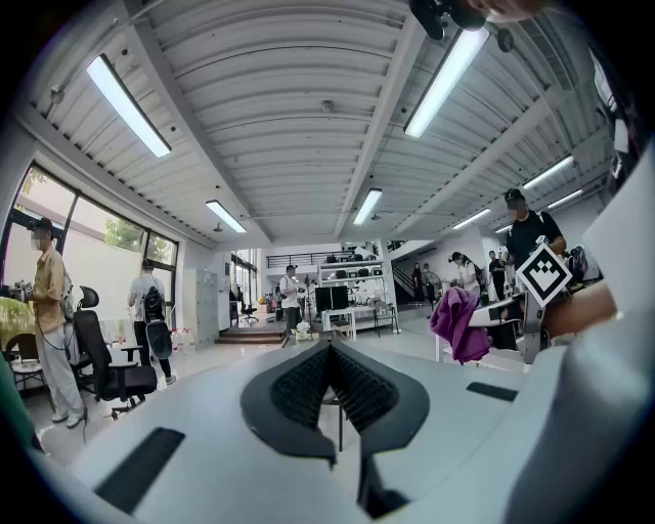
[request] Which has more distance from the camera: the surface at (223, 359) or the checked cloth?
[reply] no checked cloth visible
[request] Say the depth of the purple cloth. Give it in centimetres.
[reply] 21
